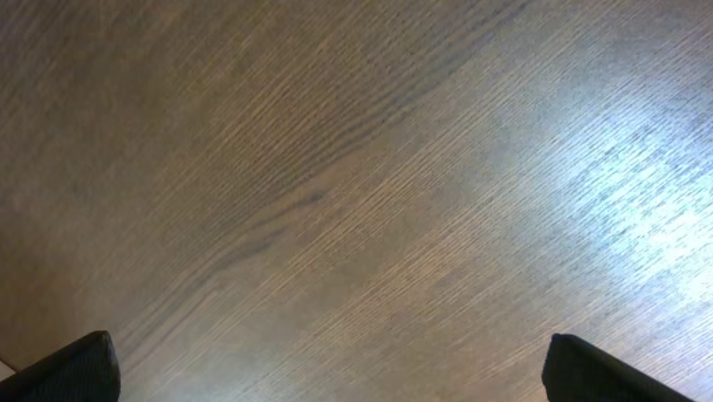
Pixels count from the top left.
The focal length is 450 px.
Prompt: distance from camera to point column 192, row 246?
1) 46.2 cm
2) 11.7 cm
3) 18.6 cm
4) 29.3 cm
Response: 4)

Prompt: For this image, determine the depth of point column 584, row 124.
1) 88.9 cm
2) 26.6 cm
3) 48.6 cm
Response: 2)

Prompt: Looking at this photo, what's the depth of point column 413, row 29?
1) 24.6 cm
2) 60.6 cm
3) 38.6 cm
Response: 1)

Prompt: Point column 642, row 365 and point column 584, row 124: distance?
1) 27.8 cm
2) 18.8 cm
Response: 2)

